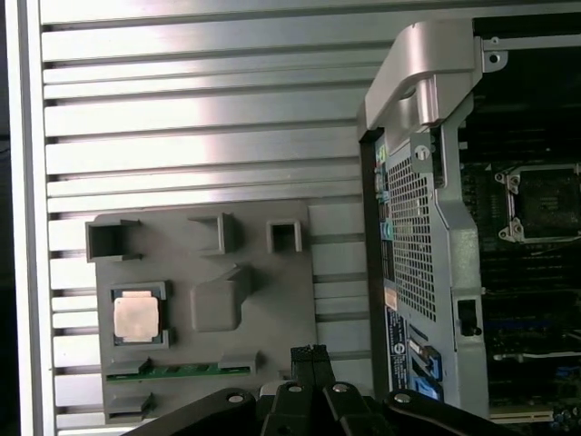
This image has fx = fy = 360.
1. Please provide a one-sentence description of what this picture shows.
The picture shows a view from above of a grey fixture holding a square processor and a long green circuit stick on a ribbed metal surface, beside an open computer chassis, with a black gripper at the bottom edge.
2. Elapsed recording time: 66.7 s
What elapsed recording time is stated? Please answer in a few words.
66.7 s
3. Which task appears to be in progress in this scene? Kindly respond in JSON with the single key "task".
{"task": "assembling or disassembling computer hardware"}
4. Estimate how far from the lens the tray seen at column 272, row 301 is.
14.3 inches
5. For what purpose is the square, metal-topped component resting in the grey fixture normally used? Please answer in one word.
Computing
